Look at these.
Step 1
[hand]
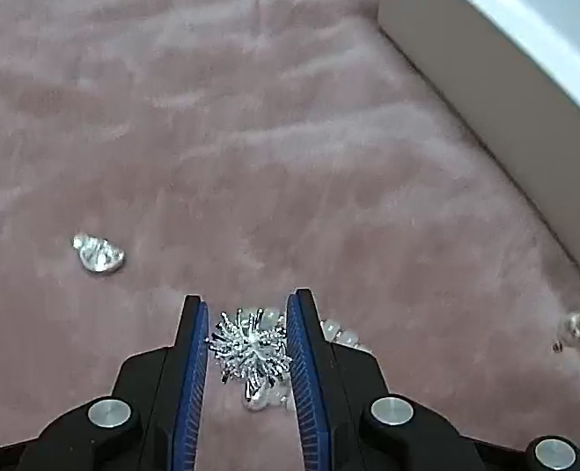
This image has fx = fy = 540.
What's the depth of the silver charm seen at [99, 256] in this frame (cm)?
Relative to the camera, the silver charm seen at [99, 256] sits at a depth of 27.8 cm.
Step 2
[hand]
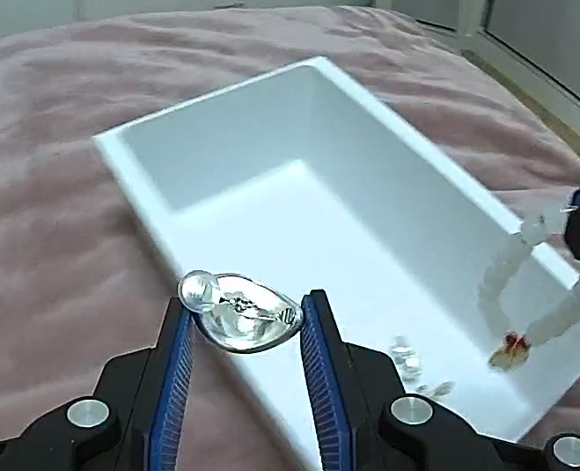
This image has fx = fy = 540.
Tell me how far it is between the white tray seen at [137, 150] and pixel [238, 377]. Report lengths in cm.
The straight-line distance between the white tray seen at [137, 150] and pixel [238, 377] is 16.1 cm.
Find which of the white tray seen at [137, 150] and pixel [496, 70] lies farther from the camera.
Given the white tray seen at [137, 150] and pixel [496, 70], the farther one from the lens is pixel [496, 70].
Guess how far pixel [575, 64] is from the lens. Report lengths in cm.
The camera sees pixel [575, 64] at a depth of 151.3 cm.
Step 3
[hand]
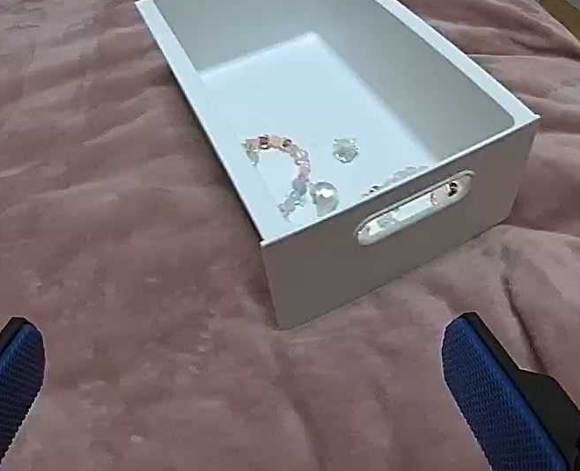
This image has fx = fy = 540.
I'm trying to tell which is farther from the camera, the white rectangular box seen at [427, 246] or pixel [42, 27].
Seen from the camera, of the white rectangular box seen at [427, 246] and pixel [42, 27] the further one is pixel [42, 27].
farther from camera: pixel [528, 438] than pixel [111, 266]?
No.
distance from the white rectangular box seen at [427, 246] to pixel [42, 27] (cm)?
The white rectangular box seen at [427, 246] and pixel [42, 27] sit about 52.5 cm from each other.
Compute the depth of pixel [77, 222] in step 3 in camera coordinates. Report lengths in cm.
The depth of pixel [77, 222] in step 3 is 40.3 cm.
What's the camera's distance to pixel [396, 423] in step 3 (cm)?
From where the picture was taken, pixel [396, 423] in step 3 is about 29.5 cm away.
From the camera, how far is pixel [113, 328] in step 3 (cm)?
The camera depth at pixel [113, 328] in step 3 is 35.0 cm.
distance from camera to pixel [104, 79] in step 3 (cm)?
The distance from the camera to pixel [104, 79] in step 3 comes out to 50.5 cm.
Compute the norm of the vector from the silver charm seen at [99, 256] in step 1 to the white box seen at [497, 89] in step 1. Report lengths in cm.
Going straight from the silver charm seen at [99, 256] in step 1 to the white box seen at [497, 89] in step 1 covers 24.6 cm.
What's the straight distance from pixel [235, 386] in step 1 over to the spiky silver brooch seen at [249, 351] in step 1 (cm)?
The estimated distance from the spiky silver brooch seen at [249, 351] in step 1 to pixel [235, 386] in step 1 is 1.9 cm.
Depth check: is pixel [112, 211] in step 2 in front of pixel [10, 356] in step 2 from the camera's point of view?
No.
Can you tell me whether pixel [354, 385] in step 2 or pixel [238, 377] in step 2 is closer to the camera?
Of the two, pixel [354, 385] in step 2 and pixel [238, 377] in step 2, the one nearest the camera is pixel [354, 385] in step 2.
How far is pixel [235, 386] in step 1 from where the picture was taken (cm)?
Pixel [235, 386] in step 1 is at a depth of 25.2 cm.
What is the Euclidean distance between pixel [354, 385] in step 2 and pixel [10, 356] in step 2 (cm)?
Straight-line distance, pixel [354, 385] in step 2 to pixel [10, 356] in step 2: 30.4 cm.
